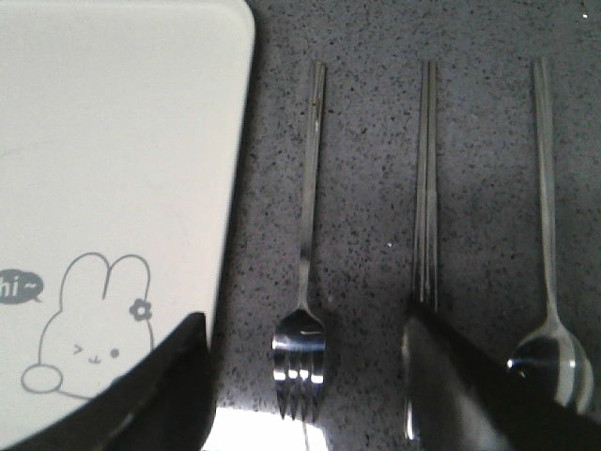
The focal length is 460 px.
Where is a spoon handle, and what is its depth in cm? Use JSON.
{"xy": [541, 66], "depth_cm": 25.0}
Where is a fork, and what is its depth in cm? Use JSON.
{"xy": [299, 337], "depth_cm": 21.2}
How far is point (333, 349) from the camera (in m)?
0.225
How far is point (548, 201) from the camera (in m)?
0.230
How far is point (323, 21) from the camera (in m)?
0.271
